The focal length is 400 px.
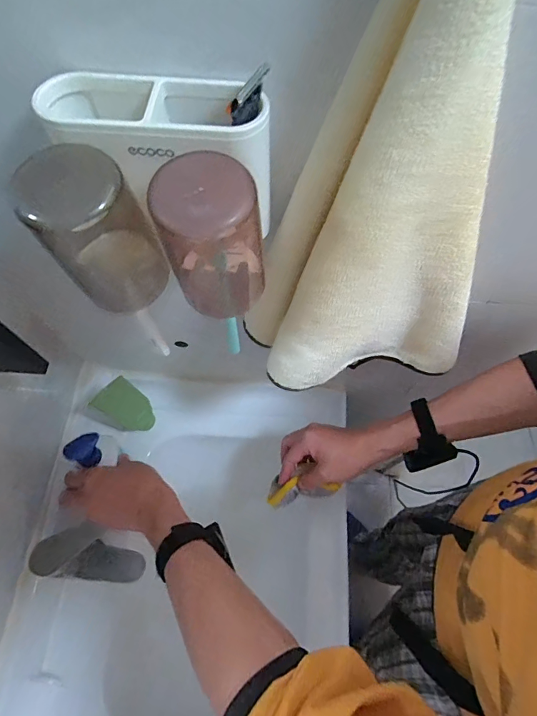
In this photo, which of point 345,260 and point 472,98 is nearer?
point 472,98

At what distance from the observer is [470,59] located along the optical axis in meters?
0.198

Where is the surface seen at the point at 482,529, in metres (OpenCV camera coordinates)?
(0.230, 0.182, 0.428)

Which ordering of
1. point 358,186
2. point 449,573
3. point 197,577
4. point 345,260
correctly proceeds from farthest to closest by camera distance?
point 449,573 → point 197,577 → point 345,260 → point 358,186

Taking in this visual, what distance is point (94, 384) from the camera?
0.734 meters

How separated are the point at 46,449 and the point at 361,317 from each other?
1.742 feet

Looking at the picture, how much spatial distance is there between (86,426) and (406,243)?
0.610m

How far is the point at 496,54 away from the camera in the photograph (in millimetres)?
206

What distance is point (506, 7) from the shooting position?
0.605ft

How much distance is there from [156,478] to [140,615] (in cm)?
26.8

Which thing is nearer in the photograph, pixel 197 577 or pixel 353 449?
pixel 197 577

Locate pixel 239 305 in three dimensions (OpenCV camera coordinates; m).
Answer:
(-0.022, -0.043, 0.324)

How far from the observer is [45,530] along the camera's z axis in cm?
62.7

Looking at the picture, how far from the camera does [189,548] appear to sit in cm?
44.6

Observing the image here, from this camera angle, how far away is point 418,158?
24.1 cm

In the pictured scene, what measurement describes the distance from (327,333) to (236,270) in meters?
0.119

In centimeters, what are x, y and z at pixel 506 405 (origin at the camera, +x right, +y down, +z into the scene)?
(28.7, 5.6, 47.2)

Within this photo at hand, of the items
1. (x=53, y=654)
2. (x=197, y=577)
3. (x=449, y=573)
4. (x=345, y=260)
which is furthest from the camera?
(x=53, y=654)

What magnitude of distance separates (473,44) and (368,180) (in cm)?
8.6

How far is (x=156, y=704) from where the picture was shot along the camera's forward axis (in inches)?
24.00

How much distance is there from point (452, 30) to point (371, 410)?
0.629 metres

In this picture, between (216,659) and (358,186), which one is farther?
(216,659)

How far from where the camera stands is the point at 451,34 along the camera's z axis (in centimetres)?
18.5
